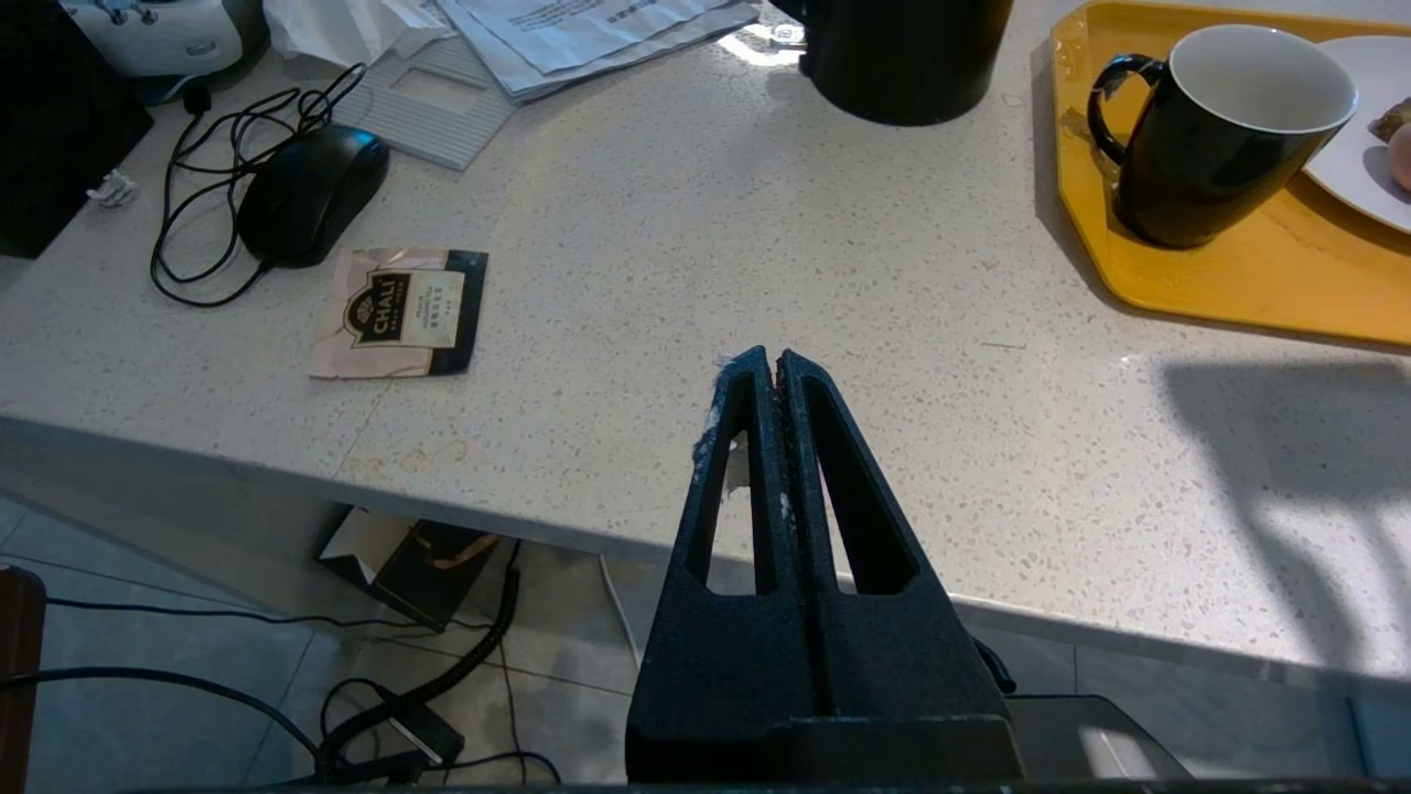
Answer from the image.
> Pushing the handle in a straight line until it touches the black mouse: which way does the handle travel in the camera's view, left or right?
left
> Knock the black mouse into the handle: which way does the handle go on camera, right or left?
right
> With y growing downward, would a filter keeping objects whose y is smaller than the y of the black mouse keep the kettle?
yes
